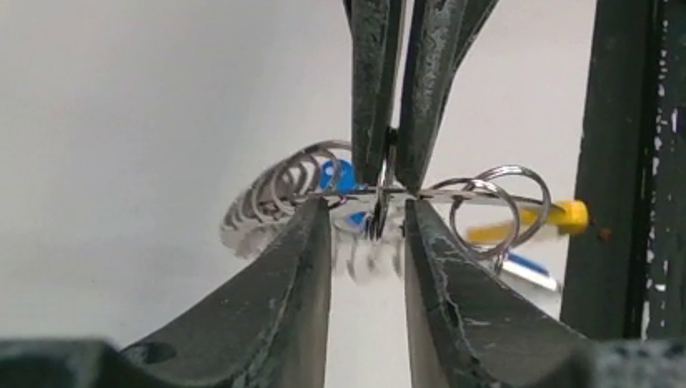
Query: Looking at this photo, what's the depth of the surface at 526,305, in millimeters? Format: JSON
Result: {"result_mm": 91}
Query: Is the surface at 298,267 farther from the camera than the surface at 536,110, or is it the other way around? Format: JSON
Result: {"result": "surface at 536,110"}
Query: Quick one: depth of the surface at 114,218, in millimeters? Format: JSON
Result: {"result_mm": 436}
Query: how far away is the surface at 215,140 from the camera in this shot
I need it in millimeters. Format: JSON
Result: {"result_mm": 444}
